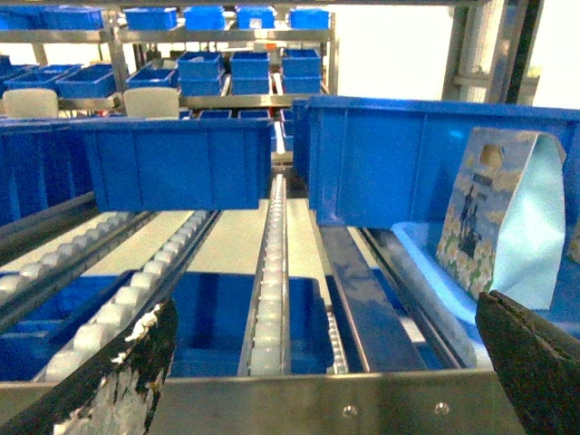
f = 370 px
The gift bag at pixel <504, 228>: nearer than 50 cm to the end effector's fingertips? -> yes
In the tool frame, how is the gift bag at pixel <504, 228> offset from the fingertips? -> 16.0 cm right, 8.6 cm down and 17.9 cm forward
